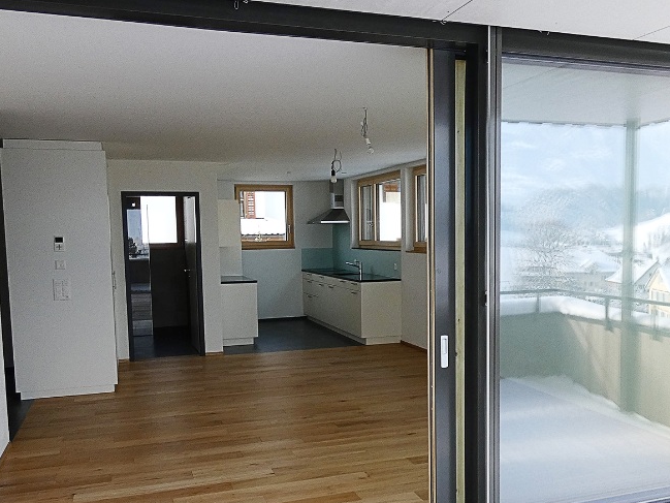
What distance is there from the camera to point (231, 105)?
436cm

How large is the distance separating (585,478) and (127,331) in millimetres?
5647

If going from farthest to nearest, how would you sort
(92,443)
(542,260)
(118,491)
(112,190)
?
(112,190) → (92,443) → (118,491) → (542,260)

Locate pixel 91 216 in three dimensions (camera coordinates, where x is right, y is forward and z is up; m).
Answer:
(-2.13, 5.99, 0.30)

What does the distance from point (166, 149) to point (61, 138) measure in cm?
95

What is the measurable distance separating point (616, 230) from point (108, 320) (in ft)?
15.2

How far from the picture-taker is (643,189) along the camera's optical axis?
299 cm

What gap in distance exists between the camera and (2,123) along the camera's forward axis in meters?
5.08

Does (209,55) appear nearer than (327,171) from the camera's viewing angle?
Yes

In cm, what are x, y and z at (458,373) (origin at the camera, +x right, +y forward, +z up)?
(54, 286, -53)

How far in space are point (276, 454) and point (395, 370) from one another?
2.65m

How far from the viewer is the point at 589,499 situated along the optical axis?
298 cm

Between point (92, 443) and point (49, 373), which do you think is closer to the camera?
point (92, 443)

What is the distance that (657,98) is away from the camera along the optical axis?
3010mm

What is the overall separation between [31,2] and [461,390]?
217cm

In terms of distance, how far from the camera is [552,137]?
2.83m

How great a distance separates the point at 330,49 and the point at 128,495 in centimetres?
262

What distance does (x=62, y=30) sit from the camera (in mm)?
2820

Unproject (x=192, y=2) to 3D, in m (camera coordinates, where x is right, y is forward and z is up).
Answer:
(-0.49, 2.35, 0.85)

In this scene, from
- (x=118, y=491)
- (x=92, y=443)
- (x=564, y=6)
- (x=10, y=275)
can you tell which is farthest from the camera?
(x=10, y=275)

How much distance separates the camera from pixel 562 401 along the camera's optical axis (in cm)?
291

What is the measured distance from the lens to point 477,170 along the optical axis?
277 centimetres

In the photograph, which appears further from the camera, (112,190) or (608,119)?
(112,190)
